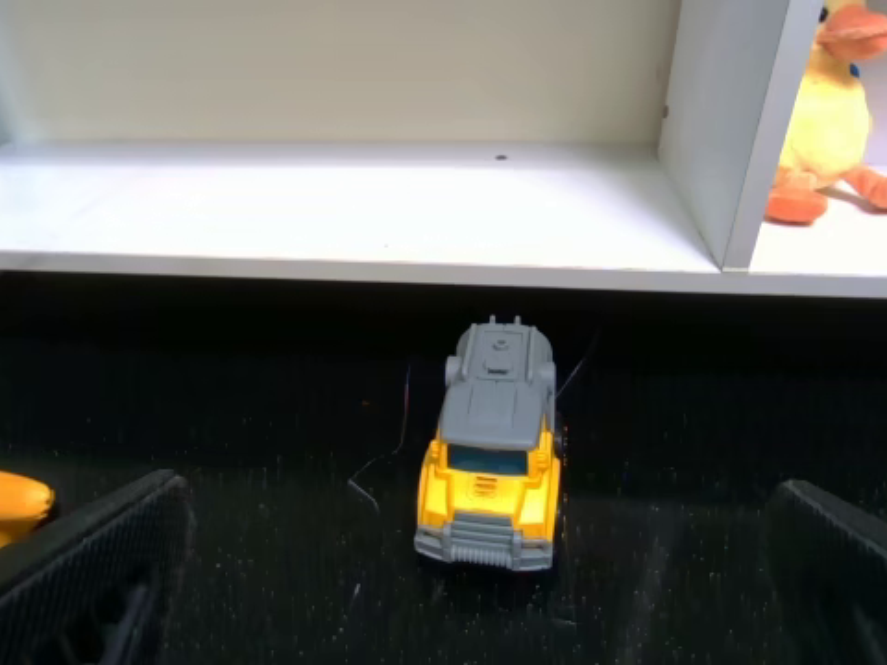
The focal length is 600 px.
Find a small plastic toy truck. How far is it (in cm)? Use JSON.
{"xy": [488, 481], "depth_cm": 24.3}
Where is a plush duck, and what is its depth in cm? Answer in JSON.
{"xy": [826, 139], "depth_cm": 32.0}
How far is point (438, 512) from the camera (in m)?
0.245
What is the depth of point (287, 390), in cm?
37.2
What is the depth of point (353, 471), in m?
0.315
